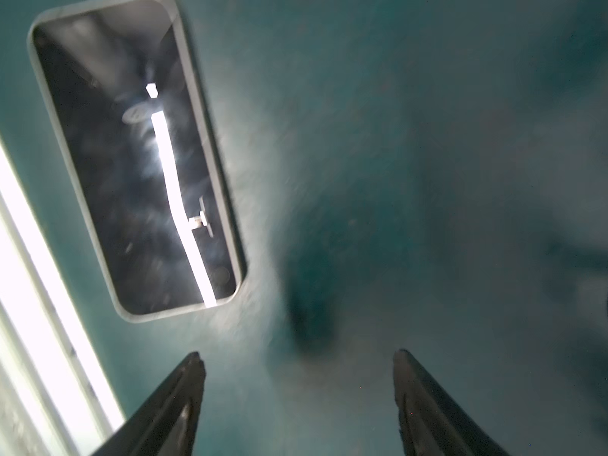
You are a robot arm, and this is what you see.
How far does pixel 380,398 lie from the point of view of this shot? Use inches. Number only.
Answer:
6.8
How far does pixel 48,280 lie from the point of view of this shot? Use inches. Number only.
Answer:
5.9
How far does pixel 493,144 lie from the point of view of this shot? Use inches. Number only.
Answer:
5.5
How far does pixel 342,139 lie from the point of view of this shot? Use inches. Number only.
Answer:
5.4
